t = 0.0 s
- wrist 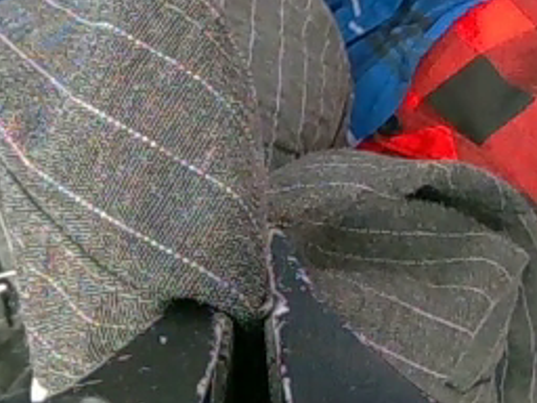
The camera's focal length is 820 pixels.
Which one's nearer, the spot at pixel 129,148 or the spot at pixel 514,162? the spot at pixel 129,148
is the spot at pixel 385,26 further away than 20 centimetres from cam yep
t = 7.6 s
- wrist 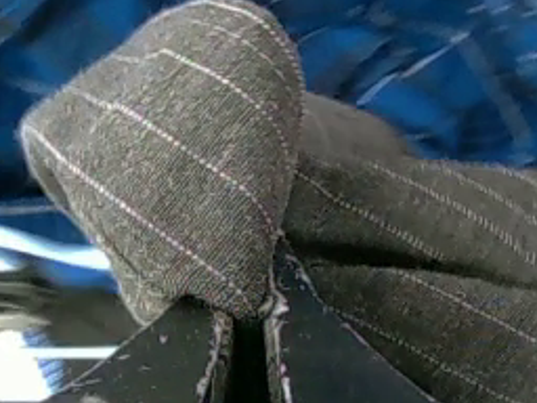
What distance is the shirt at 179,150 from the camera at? ~11.0 centimetres
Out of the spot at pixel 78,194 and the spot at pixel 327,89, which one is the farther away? the spot at pixel 327,89
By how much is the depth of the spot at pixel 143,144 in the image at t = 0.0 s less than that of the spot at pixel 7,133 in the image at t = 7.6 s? 30.7 centimetres
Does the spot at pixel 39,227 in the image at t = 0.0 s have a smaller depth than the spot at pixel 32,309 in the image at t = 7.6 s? yep
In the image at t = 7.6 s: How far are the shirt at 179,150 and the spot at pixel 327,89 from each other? ~42.5 centimetres
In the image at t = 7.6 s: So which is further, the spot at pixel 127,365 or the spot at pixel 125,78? the spot at pixel 125,78
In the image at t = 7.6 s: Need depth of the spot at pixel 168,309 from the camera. ~10.7 centimetres
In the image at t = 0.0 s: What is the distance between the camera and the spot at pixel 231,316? ~10.6 centimetres
